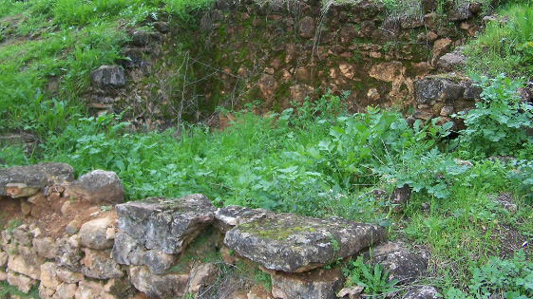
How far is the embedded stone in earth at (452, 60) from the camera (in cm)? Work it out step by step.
Endpoints: (437, 61), (467, 61)
True size: about 29.8 cm
Size in the image = 467 - 437 = 30 px
Focal length: about 460 px
Depth = focal length * true size / size in the image = 460 * 29.8 / 30 = 456.9 cm
